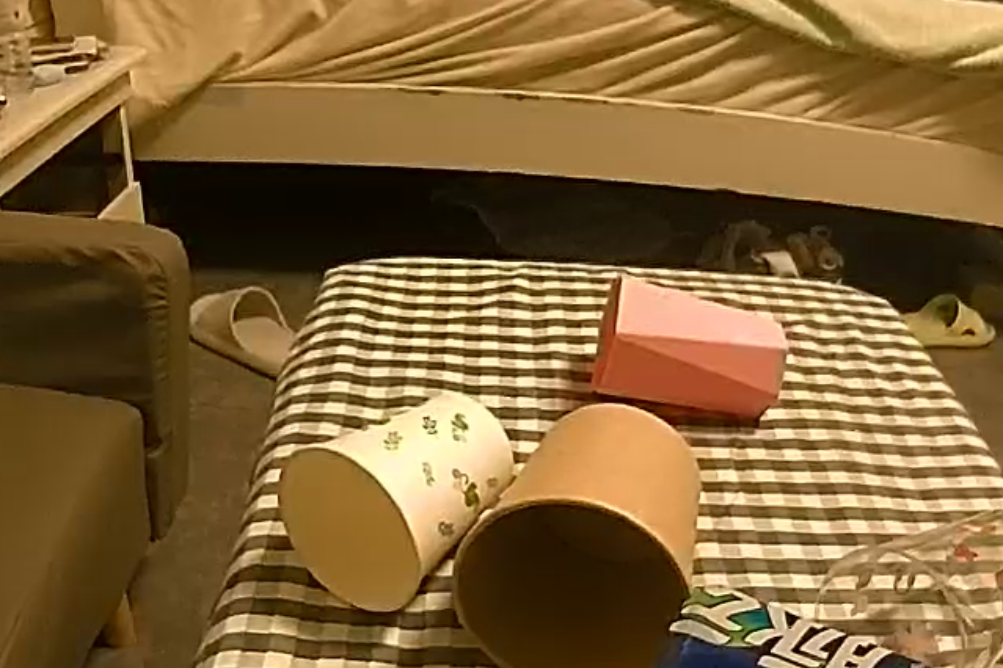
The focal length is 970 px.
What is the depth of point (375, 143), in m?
1.527
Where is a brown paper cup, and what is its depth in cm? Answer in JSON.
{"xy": [572, 580], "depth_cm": 38.2}
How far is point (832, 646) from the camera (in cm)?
28.4
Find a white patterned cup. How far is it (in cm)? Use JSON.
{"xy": [380, 504], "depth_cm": 35.6}
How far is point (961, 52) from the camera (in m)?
1.277
